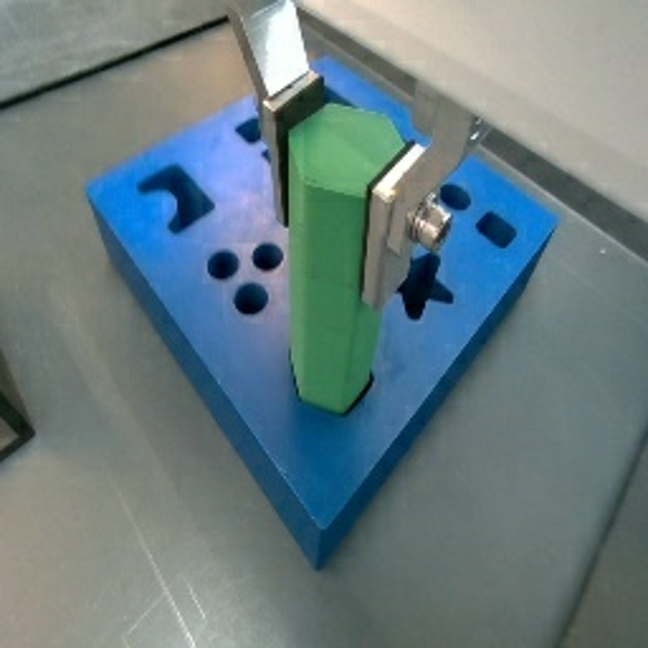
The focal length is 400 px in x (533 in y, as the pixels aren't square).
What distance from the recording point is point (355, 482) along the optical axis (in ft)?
0.57

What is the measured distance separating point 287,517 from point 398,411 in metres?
0.07

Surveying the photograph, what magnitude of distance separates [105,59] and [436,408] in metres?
0.45

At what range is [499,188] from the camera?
0.28 meters

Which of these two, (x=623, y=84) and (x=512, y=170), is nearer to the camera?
(x=623, y=84)

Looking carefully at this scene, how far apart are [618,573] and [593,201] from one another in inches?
9.68

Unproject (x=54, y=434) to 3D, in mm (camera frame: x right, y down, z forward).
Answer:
(-154, 49, 230)

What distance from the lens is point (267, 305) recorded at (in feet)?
0.72

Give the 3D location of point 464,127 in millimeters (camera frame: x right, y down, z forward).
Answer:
(35, -35, 93)

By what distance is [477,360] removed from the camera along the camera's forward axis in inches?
10.65

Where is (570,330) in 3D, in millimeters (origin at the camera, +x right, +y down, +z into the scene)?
(187, 4, 288)

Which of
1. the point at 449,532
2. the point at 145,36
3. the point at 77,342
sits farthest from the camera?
the point at 145,36

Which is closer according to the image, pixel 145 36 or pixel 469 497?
pixel 469 497

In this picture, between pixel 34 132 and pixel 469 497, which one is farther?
pixel 34 132

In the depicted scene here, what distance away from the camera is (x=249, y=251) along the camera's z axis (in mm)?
238

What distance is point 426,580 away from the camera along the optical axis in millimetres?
202

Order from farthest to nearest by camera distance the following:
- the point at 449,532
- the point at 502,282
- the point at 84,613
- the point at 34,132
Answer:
the point at 34,132 > the point at 502,282 > the point at 449,532 > the point at 84,613

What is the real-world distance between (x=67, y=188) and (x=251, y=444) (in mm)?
267

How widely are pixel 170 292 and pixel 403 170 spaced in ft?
0.49

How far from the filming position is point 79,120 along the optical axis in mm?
385

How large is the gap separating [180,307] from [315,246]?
0.11 m

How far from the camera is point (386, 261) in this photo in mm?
123

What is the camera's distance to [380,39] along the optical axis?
8.7 centimetres
